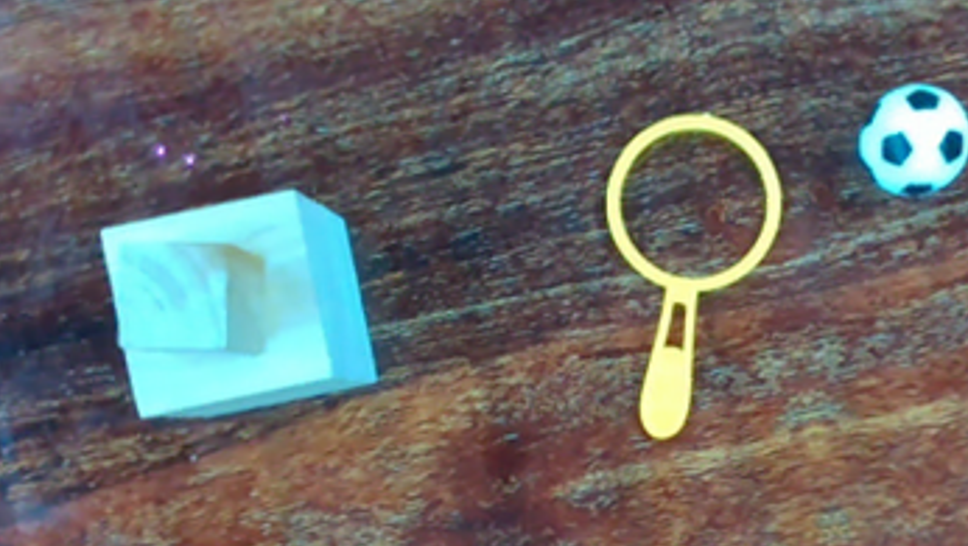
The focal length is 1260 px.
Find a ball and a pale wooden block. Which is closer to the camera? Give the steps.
Ball: at (919, 138), depth ≈ 38.9 cm
Pale wooden block: at (239, 306), depth ≈ 35.1 cm
Compare the depths: 35.1 < 38.9
Answer: pale wooden block
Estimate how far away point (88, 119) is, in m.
0.429
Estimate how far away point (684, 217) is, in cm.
42.5
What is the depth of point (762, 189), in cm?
42.5
